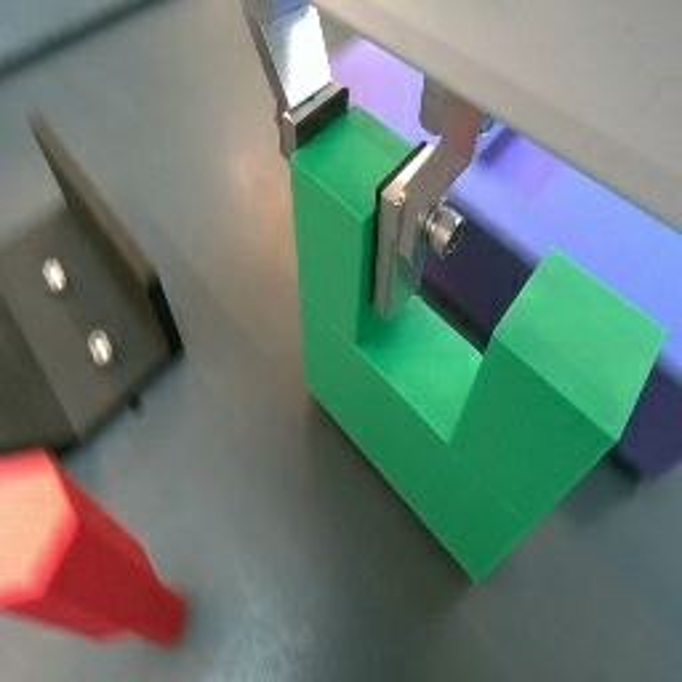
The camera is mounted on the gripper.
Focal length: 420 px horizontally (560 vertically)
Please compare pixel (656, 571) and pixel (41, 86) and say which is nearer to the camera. Pixel (656, 571)
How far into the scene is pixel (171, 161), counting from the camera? 28.4 cm
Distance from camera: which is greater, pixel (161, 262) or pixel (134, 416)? Pixel (161, 262)
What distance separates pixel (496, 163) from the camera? 23.8 cm
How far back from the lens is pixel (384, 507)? 18.7 cm
